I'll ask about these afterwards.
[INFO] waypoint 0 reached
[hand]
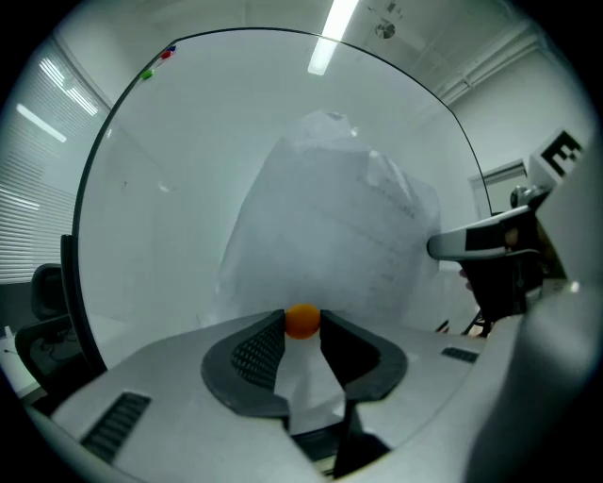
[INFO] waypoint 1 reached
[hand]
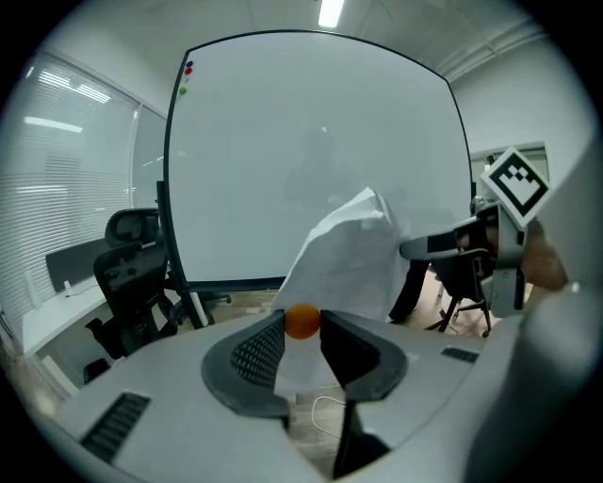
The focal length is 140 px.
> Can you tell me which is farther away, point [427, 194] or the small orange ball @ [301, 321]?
point [427, 194]
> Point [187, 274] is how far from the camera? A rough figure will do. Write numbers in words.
thirty-six centimetres
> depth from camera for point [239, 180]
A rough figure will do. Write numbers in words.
thirty-two centimetres
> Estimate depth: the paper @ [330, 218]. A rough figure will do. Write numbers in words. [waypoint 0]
twelve centimetres
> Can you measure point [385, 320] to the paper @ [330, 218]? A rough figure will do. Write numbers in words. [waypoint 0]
thirteen centimetres
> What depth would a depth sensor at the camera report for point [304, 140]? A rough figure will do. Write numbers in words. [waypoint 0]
twelve centimetres
